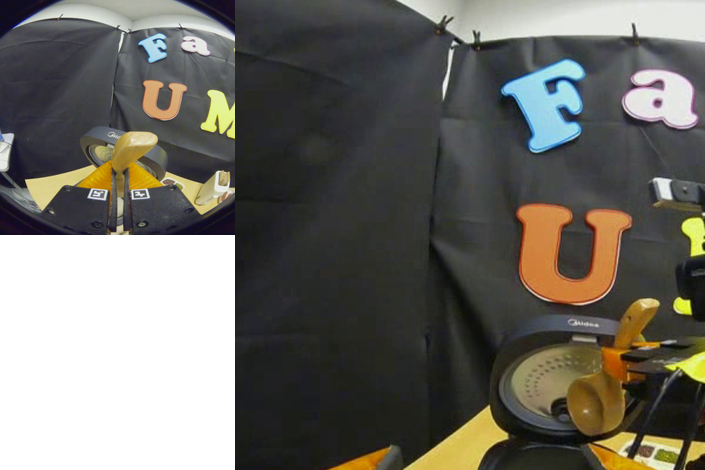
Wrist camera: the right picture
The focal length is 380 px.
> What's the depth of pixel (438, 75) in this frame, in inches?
around 42.9 inches
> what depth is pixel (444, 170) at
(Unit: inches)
around 43.2 inches
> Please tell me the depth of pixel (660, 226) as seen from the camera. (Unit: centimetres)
around 90.4 centimetres
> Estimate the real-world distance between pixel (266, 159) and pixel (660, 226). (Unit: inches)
around 38.1 inches
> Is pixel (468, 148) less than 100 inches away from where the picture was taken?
yes
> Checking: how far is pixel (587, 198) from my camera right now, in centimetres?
around 99.3 centimetres
